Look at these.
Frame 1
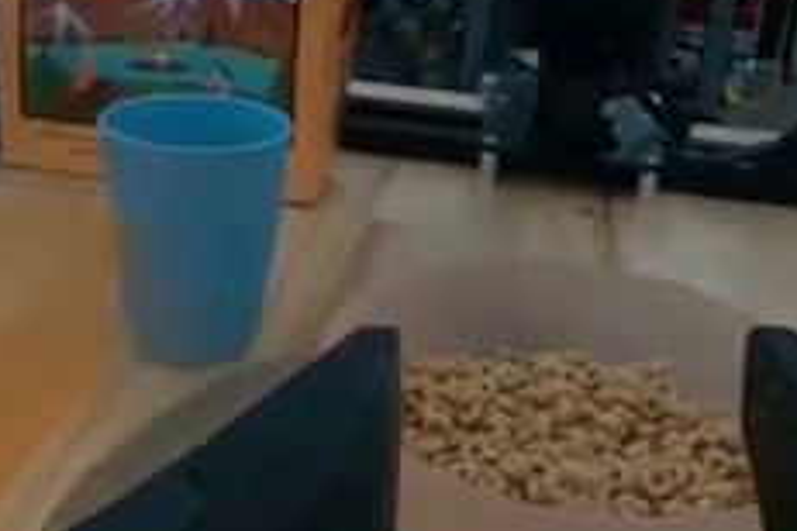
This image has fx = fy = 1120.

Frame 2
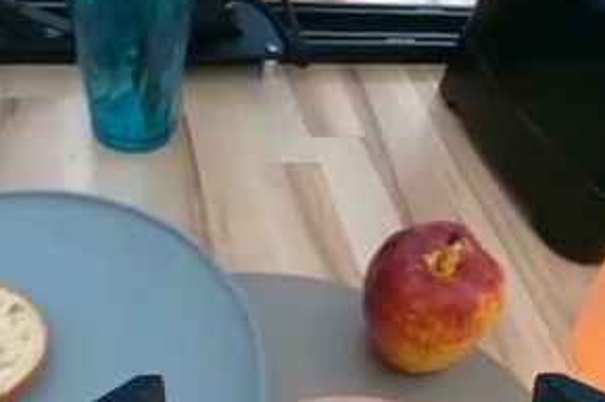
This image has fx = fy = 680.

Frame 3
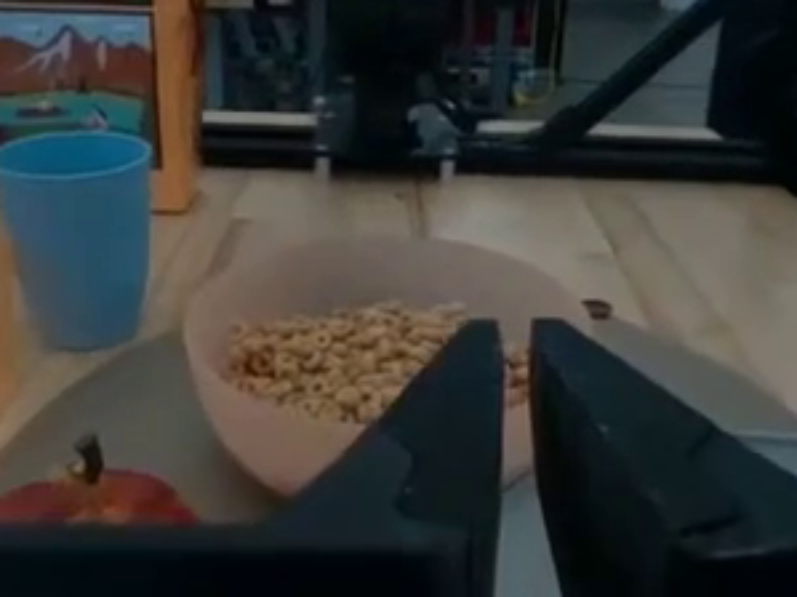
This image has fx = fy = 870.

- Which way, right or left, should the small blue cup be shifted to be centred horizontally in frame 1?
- right
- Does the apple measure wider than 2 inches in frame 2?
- yep
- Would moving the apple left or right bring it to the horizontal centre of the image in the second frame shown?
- left
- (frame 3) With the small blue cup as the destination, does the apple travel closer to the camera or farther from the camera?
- farther
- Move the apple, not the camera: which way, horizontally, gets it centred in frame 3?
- right
